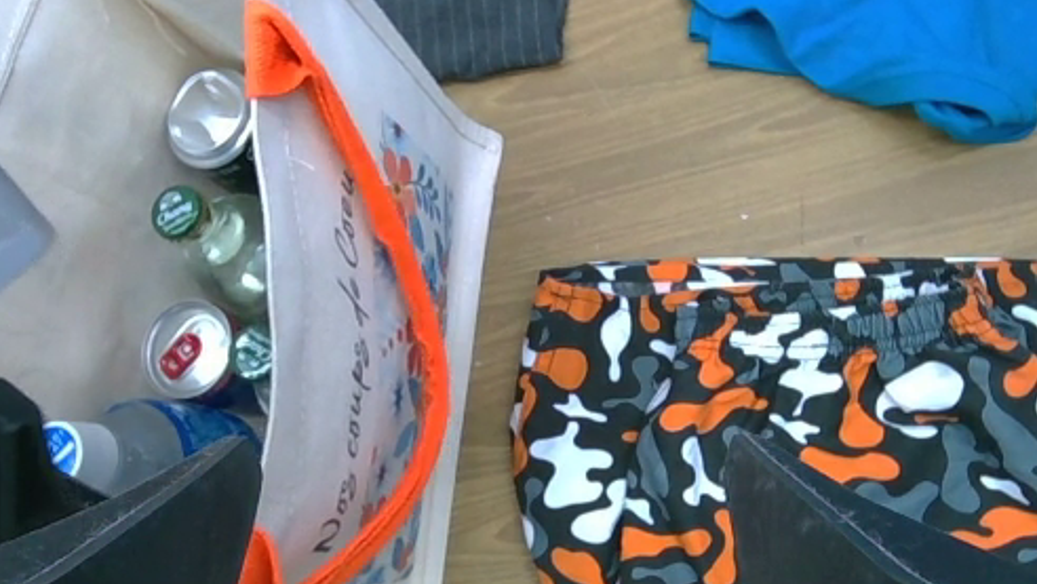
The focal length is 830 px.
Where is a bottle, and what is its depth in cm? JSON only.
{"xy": [222, 230], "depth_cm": 41.4}
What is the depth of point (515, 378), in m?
0.514
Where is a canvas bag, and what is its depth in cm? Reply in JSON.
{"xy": [72, 34], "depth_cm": 37.4}
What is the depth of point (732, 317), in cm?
46.3
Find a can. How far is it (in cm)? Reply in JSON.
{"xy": [211, 112], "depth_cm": 42.4}
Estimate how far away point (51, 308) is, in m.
0.388
